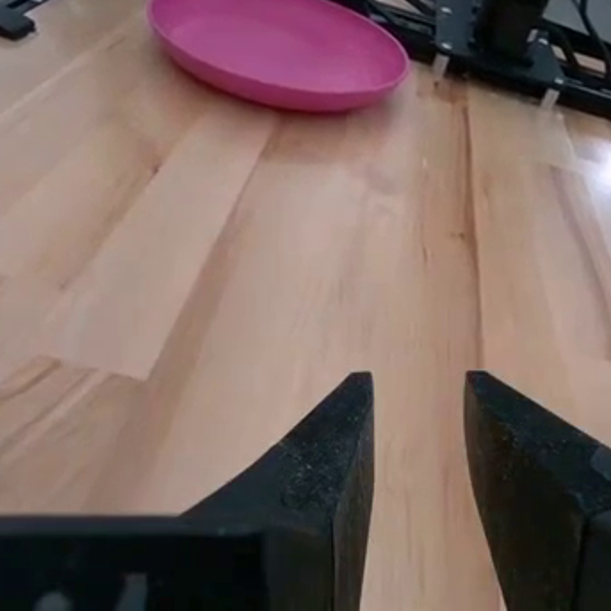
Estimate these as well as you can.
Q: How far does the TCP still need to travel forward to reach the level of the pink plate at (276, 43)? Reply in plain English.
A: Only counting the approach direction, the pink plate at (276, 43) is forward of the fingertip plane by 408 millimetres.
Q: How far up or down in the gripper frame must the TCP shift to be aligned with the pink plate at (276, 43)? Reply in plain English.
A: Looking through the wrist camera, the vertical separation between the gripper's forward line and the pink plate at (276, 43) is 81 millimetres up.
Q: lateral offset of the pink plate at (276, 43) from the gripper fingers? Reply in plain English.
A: Laterally, the pink plate at (276, 43) lies away from the gripper tips by 87 millimetres left.
